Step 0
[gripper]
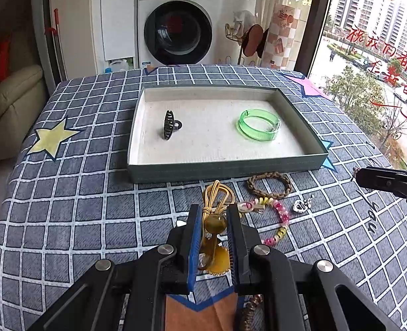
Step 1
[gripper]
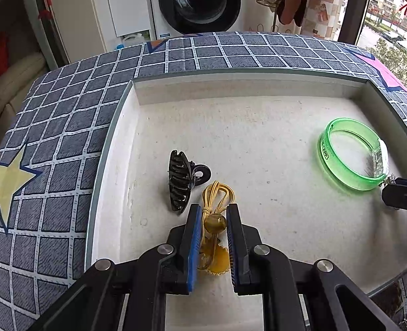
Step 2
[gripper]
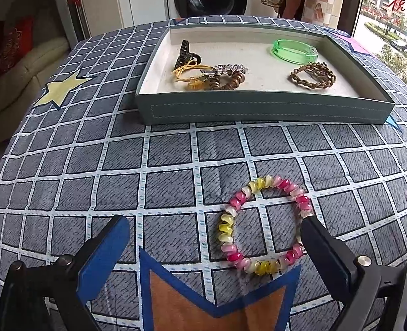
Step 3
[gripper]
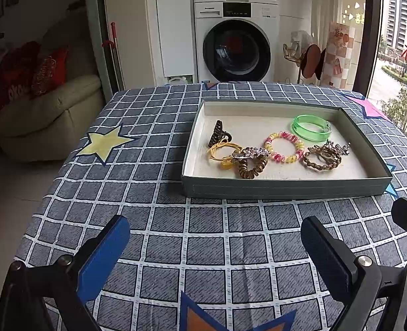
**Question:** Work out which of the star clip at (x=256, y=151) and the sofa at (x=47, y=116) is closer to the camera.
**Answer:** star clip

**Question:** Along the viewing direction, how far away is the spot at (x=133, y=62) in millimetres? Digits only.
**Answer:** 1059

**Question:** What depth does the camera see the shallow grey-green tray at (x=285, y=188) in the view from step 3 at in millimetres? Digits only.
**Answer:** 218

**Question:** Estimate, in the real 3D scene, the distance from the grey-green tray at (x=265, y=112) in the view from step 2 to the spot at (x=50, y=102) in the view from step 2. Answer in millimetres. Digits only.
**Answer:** 311

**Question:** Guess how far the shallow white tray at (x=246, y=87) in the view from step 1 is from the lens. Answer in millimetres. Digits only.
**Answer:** 198

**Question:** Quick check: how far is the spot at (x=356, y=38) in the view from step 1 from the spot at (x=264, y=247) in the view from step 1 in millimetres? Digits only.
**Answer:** 1311

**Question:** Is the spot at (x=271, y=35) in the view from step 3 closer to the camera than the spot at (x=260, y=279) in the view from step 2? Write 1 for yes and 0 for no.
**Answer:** 0

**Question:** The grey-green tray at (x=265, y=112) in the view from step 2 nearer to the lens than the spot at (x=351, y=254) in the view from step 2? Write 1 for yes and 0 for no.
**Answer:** 0

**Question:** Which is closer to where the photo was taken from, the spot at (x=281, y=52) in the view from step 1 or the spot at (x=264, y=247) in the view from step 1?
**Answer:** spot at (x=264, y=247) in the view from step 1

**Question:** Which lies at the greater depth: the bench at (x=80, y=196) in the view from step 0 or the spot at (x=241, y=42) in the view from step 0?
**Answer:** spot at (x=241, y=42) in the view from step 0

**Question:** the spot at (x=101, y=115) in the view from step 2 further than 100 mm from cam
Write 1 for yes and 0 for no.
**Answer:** 1

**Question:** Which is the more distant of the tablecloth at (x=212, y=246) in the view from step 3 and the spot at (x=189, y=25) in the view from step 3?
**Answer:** spot at (x=189, y=25) in the view from step 3

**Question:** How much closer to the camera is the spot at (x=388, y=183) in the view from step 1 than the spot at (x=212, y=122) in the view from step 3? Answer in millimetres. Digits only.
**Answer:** 255

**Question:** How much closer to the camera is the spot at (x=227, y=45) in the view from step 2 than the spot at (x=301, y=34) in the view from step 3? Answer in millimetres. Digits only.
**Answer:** 790

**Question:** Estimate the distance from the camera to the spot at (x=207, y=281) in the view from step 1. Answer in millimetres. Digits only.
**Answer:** 114

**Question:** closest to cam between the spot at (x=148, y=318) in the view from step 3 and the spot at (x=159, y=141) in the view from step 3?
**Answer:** spot at (x=148, y=318) in the view from step 3

